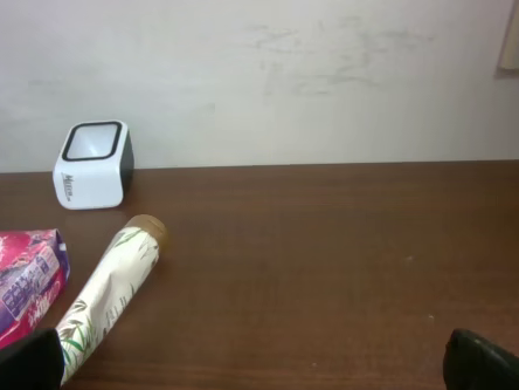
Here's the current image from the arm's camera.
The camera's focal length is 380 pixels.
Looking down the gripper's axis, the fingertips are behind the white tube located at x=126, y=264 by 21.2 centimetres.
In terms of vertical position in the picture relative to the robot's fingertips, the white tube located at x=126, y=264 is further up.
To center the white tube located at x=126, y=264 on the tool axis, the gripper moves 11.0 centimetres left and 11.2 centimetres down.
